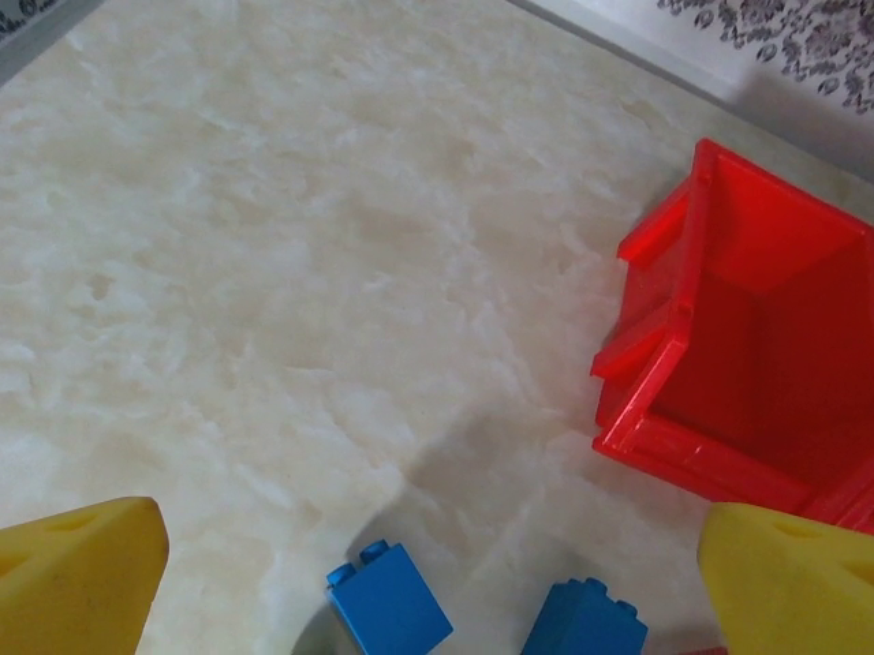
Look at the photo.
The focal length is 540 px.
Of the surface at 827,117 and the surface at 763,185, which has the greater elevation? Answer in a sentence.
The surface at 763,185 is higher.
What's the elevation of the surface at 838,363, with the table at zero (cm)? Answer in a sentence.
It's 5.1 cm up.
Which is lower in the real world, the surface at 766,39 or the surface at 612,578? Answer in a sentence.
The surface at 612,578 is lower.
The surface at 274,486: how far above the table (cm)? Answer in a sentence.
Its height is 0.0 cm.
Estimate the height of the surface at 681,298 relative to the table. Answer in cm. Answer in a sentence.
It's 7.7 cm up.
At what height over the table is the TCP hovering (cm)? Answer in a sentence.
I'd estimate 15.7 cm.
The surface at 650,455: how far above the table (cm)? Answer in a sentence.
Its height is 3.3 cm.
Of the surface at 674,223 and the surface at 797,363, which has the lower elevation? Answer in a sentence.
It's the surface at 797,363.
